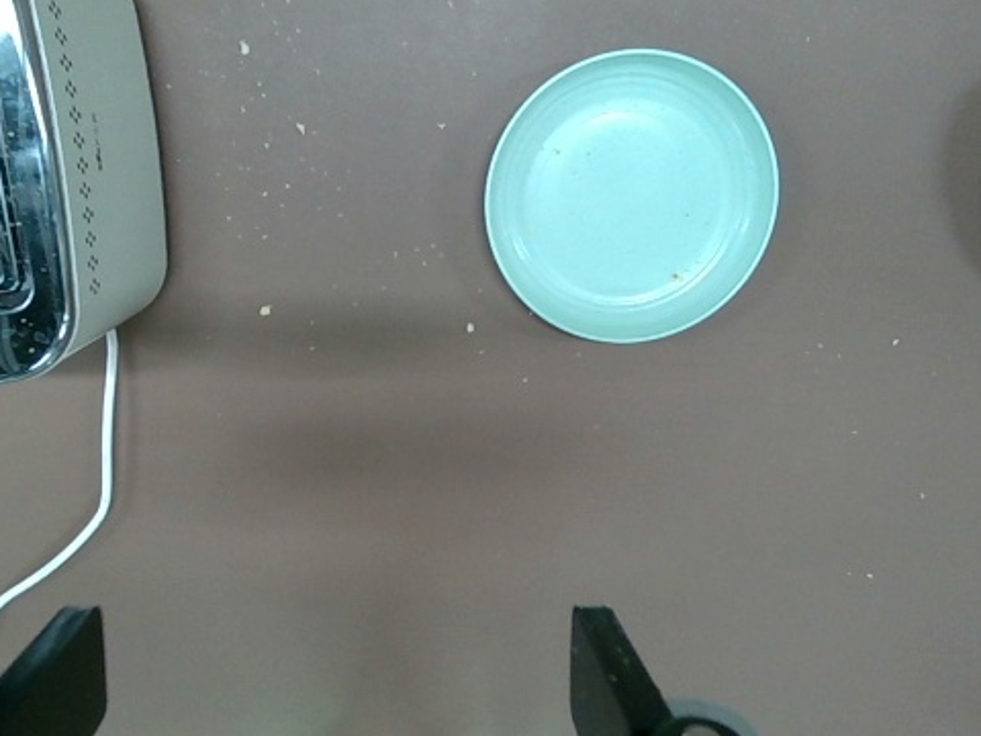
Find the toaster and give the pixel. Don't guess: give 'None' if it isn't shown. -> x=78, y=133
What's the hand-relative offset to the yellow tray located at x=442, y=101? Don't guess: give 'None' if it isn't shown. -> None
